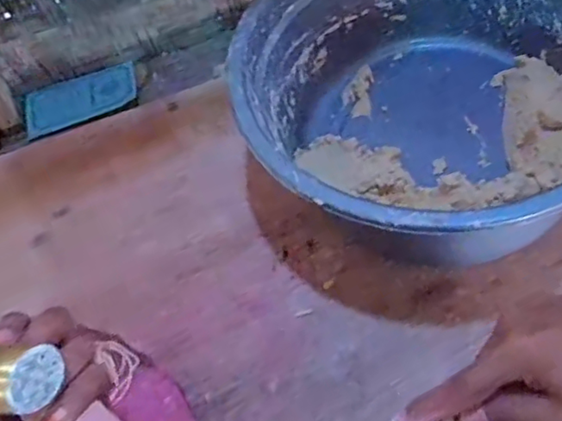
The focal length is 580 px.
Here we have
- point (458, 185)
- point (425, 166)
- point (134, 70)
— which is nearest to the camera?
point (458, 185)

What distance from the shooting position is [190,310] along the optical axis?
63.0 cm

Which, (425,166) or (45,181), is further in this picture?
(45,181)

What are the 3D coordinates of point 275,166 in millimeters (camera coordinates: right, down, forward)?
(-2, -38, 498)

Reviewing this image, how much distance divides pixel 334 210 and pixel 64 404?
0.685ft

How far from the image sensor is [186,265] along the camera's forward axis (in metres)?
0.663

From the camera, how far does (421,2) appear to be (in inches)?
27.81

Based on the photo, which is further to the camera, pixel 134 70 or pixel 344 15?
pixel 134 70

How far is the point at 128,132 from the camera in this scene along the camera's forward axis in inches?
31.54

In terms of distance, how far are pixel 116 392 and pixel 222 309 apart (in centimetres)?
11.0

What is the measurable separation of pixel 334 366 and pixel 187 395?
5.28 inches

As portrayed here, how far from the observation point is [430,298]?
58.4 cm

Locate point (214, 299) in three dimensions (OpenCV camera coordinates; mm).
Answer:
(-60, 84, 629)

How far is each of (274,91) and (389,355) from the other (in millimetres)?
298

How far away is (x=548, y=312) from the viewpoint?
32.3 centimetres

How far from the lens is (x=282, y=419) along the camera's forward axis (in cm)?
55.9

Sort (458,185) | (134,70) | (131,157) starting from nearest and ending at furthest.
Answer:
(458,185), (131,157), (134,70)

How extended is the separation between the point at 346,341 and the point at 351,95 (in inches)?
12.18

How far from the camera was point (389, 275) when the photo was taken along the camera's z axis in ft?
1.999

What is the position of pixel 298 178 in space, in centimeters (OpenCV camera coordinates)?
(1.7, -2.8, 48.6)

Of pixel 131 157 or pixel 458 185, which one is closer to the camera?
pixel 458 185

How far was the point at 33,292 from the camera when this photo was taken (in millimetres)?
694

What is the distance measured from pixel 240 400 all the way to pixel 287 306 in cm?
9.1
